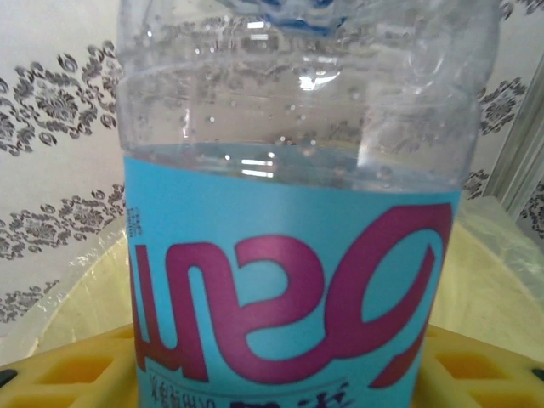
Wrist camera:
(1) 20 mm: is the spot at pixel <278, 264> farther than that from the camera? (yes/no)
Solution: yes
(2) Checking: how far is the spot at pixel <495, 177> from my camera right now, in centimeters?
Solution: approx. 44.1 cm
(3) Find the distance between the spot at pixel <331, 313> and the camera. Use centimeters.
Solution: approx. 5.0 cm
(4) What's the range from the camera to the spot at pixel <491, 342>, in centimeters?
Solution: approx. 18.1 cm
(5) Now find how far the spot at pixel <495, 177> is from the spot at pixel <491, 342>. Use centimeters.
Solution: approx. 33.5 cm
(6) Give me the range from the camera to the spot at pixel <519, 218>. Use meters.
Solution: approx. 0.462 m
